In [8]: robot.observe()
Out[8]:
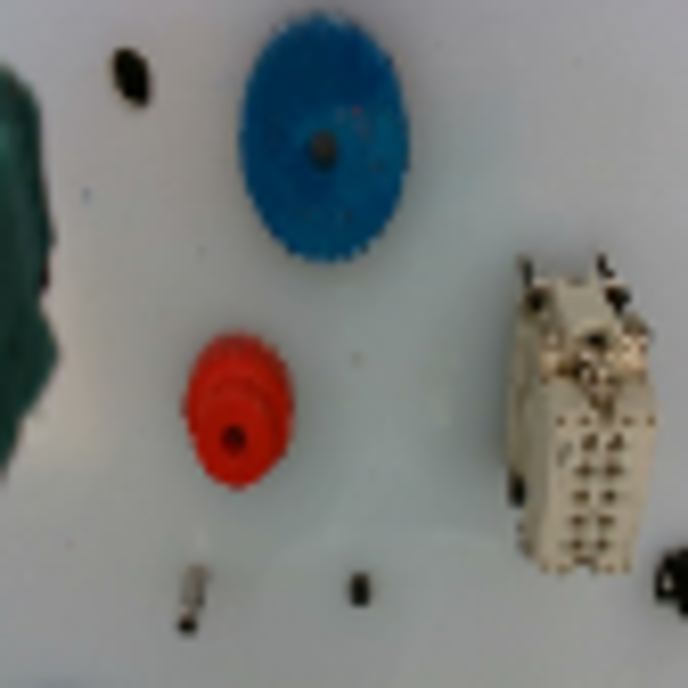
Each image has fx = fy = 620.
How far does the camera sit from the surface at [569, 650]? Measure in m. roughly 0.332 m
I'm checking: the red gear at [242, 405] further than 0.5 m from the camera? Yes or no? no
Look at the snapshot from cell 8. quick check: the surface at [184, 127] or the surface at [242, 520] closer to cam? the surface at [184, 127]
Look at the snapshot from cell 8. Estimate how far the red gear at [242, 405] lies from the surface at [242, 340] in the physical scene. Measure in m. roughly 0.034 m
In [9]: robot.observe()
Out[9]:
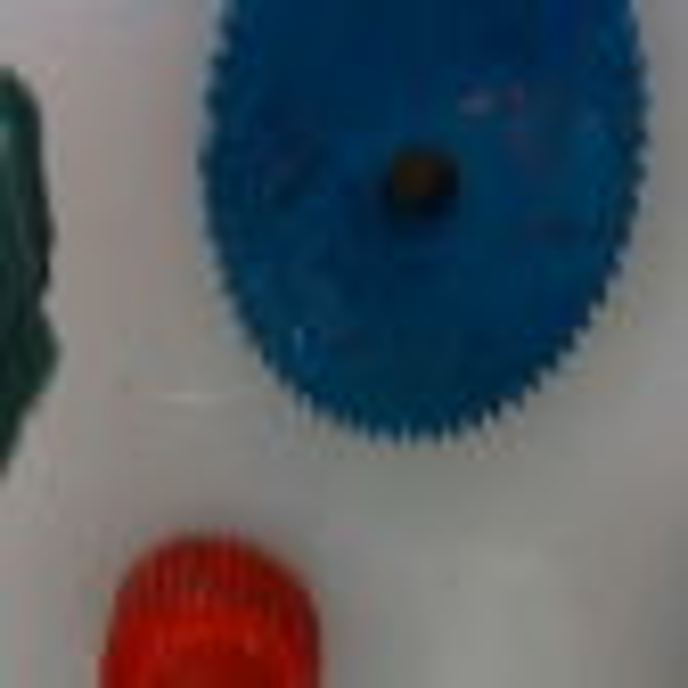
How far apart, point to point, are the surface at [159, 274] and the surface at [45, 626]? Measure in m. roughly 0.262 m
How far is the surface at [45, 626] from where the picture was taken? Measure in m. roughly 0.364 m
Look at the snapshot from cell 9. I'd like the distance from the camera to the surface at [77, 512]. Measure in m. roughly 0.334 m
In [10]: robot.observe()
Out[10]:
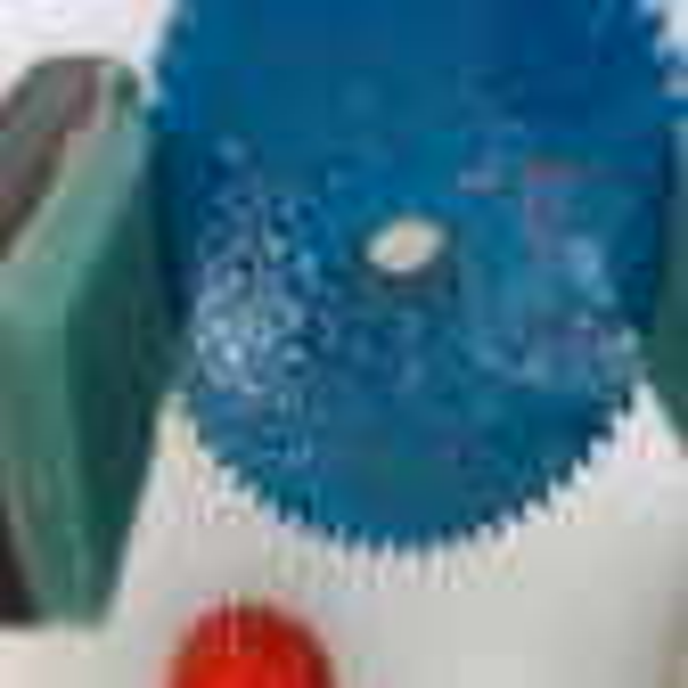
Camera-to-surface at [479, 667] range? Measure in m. roughly 0.247 m
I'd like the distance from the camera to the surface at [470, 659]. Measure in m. roughly 0.246 m
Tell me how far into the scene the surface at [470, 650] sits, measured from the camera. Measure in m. roughly 0.244 m
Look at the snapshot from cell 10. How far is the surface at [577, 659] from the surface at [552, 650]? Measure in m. roughly 0.014 m
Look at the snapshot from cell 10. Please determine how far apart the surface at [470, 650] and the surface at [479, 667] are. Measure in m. roughly 0.012 m
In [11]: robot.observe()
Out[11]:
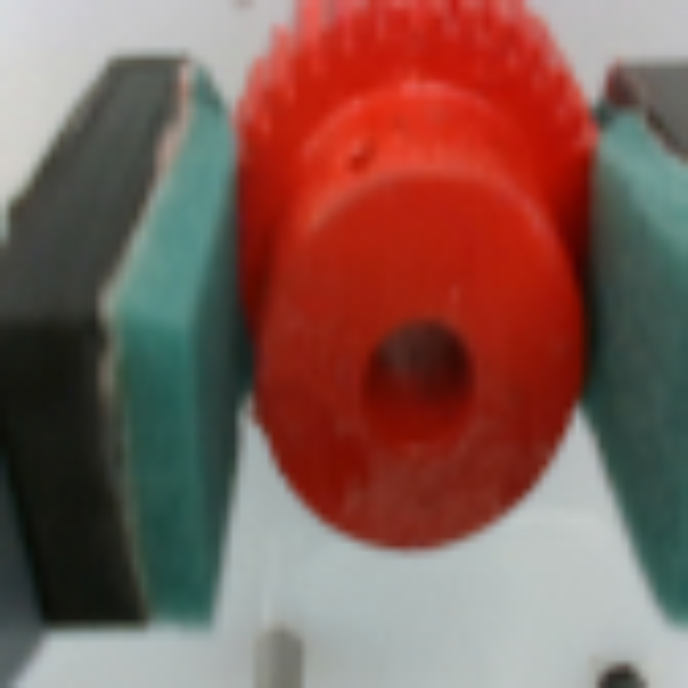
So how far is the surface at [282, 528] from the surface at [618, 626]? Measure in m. roughly 0.199 m
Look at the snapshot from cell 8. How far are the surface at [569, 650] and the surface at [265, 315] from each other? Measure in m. roughly 0.266 m
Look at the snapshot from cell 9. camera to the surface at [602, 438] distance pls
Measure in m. roughly 0.287 m
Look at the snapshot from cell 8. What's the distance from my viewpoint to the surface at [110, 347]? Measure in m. roughly 0.299 m
